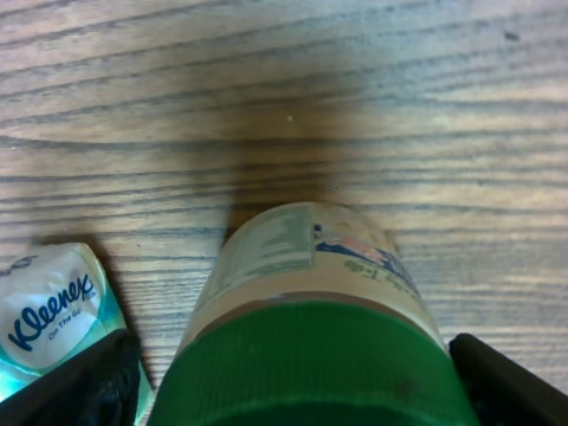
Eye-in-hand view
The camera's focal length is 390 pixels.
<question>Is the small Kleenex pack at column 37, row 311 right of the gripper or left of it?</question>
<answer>left</answer>
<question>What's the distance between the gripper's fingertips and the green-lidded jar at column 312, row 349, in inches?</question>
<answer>1.5 in</answer>
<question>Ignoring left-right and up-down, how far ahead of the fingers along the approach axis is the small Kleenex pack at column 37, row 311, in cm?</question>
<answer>1.2 cm</answer>
